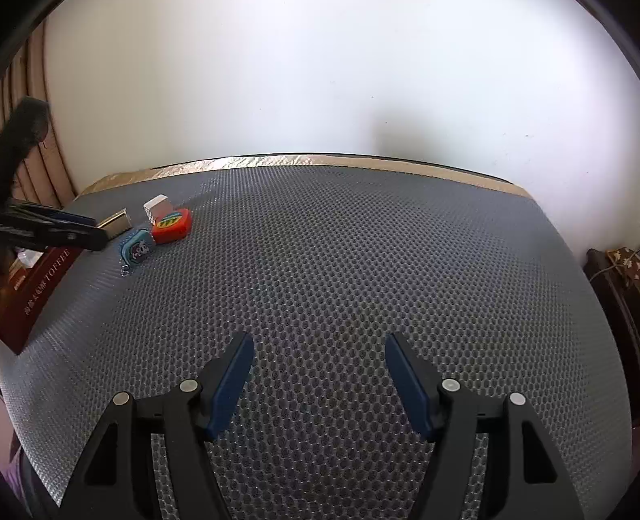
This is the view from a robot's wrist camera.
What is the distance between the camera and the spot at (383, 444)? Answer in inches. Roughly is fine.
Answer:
4 in from the camera.
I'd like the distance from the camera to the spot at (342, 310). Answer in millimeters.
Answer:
Its depth is about 177 mm.
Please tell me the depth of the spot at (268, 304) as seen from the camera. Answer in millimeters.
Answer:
The depth is 180 mm.
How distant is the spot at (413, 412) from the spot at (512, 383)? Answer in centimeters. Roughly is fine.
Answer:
I get 12 cm.
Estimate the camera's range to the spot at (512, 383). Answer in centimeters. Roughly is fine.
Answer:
About 12 cm.
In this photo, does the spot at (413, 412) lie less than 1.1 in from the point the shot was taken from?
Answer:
Nope
